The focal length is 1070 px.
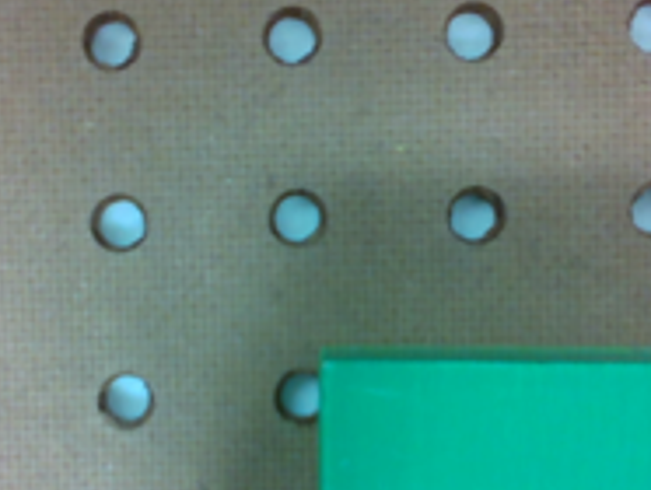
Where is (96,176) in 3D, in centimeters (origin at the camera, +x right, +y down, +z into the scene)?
(-3.2, -1.0, 15.1)

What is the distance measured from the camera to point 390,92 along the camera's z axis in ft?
0.497

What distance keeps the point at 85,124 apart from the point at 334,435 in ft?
0.199

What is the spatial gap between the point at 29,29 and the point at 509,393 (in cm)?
8.3

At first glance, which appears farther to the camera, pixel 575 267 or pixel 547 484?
pixel 575 267

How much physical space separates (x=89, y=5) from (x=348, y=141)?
0.041m

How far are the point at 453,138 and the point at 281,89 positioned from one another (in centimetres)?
2.5

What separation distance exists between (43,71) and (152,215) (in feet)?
0.082

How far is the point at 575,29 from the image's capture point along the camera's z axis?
0.152 metres

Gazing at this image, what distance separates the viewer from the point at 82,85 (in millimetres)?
151

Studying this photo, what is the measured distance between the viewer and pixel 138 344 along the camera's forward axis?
151mm

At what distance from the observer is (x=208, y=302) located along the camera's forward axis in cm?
15.1

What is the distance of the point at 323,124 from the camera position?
15.1 centimetres

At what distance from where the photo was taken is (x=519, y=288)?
0.151m

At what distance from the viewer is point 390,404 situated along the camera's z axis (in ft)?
0.392

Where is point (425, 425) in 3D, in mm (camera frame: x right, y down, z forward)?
(11, 20, 119)

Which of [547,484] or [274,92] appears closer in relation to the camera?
[547,484]

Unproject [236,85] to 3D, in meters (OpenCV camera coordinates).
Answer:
(-0.012, -0.022, 0.151)

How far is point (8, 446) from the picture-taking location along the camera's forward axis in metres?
0.151
